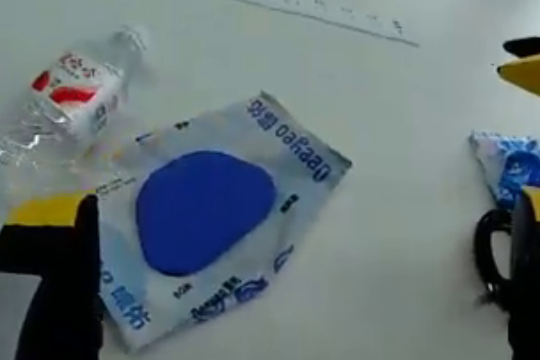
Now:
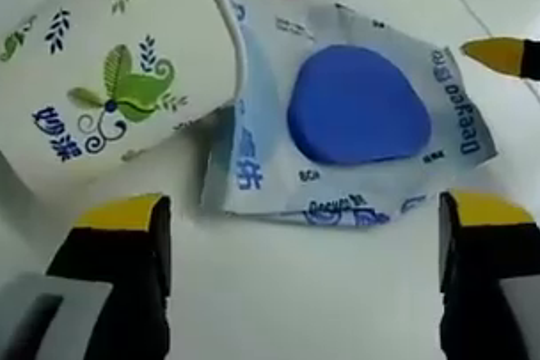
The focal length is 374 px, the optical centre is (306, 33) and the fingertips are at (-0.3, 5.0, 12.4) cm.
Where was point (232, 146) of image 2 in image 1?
[112, 309]
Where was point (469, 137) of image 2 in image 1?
[317, 164]
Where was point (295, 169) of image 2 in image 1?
[169, 292]
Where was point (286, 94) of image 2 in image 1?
[135, 240]
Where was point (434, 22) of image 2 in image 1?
[244, 66]
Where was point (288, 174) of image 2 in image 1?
[165, 299]
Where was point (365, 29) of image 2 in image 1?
[172, 139]
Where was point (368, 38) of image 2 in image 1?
[180, 144]
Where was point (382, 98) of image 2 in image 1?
[216, 185]
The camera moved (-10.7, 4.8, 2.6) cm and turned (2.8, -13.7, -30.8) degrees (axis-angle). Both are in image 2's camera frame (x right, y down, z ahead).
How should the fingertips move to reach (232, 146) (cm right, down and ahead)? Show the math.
Match in image 1: (112, 309)
Lens distortion: too large to triangulate
Depth by eye ≈ 14.0 cm
Right of the camera ≈ -2.9 cm
Down from the camera ≈ 4.5 cm
Offset = (right, down, depth) - fingertips = (-2.9, 4.5, 14.0) - (-0.3, 5.0, 12.4) = (-2.6, -0.5, 1.6) cm
Between the fingers? no
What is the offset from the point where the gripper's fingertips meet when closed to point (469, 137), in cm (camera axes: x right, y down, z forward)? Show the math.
Match in image 1: (317, 164)
Lens distortion: too large to triangulate
Depth by eye ≈ 25.0 cm
Right of the camera ≈ 12.1 cm
Down from the camera ≈ 7.7 cm
Offset = (right, down, depth) - fingertips = (12.1, 7.7, 25.0) - (-0.3, 5.0, 12.4) = (12.4, 2.7, 12.6) cm
Between the fingers? no
